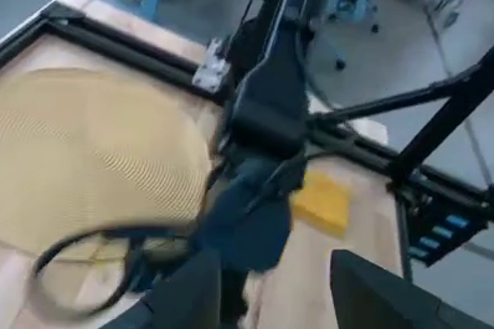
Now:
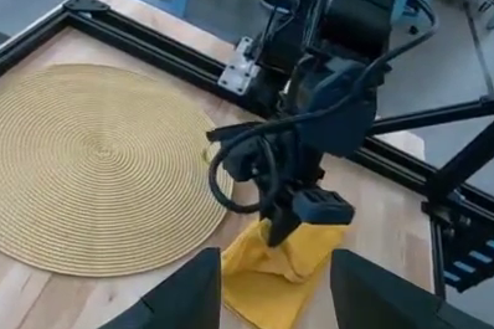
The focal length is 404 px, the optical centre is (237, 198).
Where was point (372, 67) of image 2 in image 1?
moved
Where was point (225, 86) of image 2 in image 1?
[199, 84]
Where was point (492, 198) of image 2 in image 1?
[447, 177]
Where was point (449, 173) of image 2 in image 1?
[409, 154]
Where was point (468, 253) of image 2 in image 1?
[432, 229]
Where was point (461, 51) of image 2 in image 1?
[420, 47]
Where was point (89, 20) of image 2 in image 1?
[66, 27]
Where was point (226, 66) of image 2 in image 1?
[199, 66]
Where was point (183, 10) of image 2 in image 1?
[153, 14]
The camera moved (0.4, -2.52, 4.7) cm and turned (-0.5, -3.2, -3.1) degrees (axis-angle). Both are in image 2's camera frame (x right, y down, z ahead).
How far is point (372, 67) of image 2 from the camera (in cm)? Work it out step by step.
Match in image 1: it moved, so can't triangulate
Depth by eye ≈ 33.0 cm
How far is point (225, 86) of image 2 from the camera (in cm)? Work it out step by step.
Match in image 1: (199, 84)
Lens distortion: small
Without the rotation = (199, 84) rotated by (0.5, 3.2, 3.1) degrees = (228, 79)
Shift in y = 79 - 86 = -7 px, too small to triangulate
Depth by eye ≈ 71.2 cm
